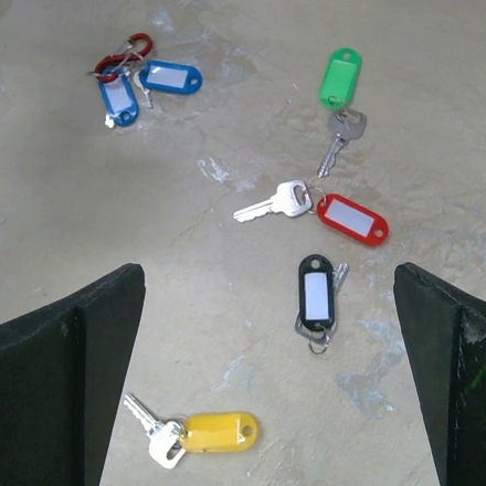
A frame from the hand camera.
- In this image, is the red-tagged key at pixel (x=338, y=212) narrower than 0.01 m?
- nope
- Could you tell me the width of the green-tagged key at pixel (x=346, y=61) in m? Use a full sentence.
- To fit around the green-tagged key at pixel (x=346, y=61), the fingers should spread 0.023 m.
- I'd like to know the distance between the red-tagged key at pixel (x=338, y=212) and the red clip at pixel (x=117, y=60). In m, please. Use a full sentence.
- The real-world distance between the red-tagged key at pixel (x=338, y=212) and the red clip at pixel (x=117, y=60) is approximately 0.204 m.
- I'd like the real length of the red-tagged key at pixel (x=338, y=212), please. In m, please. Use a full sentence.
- The span of the red-tagged key at pixel (x=338, y=212) along its longest direction is 0.048 m.
